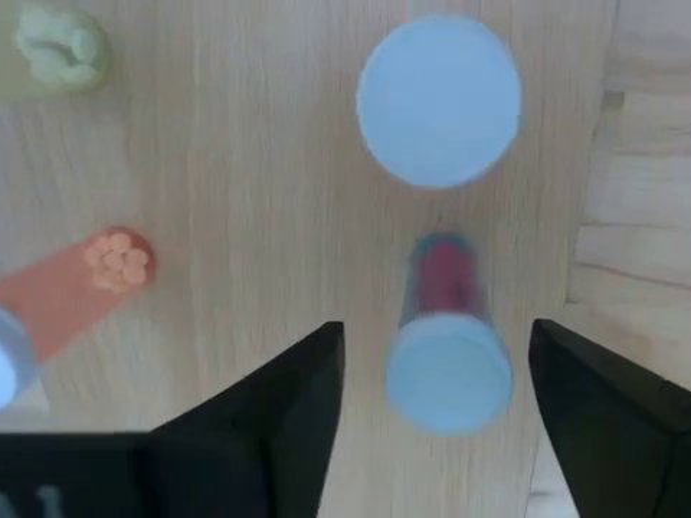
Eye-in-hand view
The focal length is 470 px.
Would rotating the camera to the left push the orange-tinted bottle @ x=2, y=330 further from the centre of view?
No
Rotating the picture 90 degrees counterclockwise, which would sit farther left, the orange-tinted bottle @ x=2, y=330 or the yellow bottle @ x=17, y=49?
The yellow bottle
